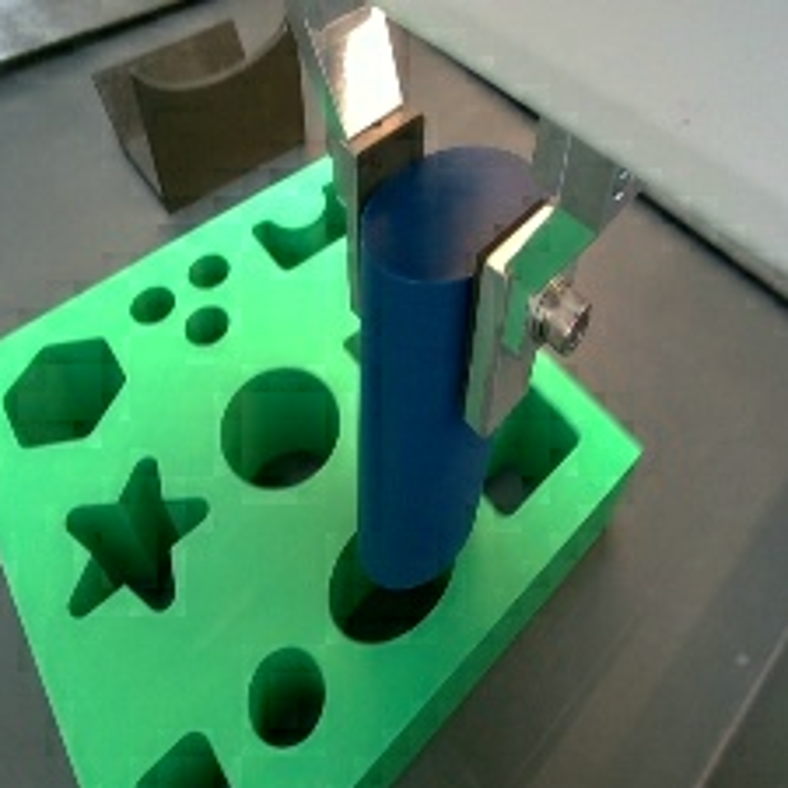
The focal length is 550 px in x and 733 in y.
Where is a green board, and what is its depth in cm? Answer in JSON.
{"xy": [162, 464], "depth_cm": 23.3}
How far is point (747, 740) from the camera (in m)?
0.229
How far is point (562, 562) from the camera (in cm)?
23.8
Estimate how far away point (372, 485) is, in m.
0.164
